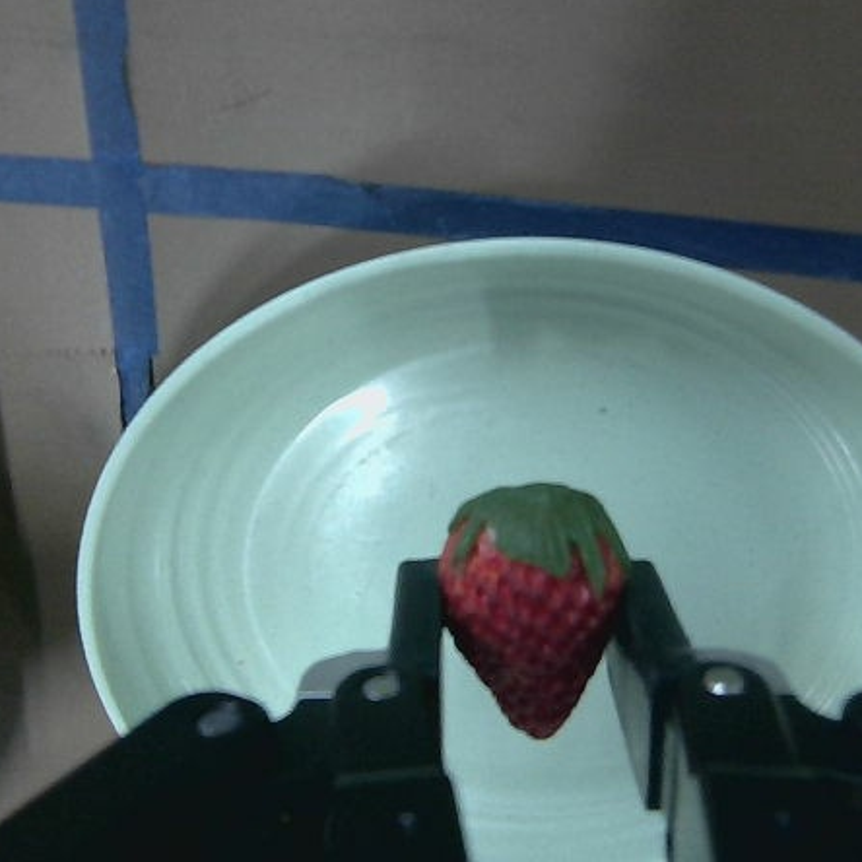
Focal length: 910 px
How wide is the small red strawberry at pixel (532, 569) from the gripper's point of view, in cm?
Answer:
I'd put it at 2.8 centimetres.
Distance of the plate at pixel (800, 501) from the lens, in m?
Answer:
Roughly 0.194 metres from the viewpoint.
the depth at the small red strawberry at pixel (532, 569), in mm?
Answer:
138 millimetres, roughly.
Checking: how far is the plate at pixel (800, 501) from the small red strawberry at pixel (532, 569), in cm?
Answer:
8.4 centimetres
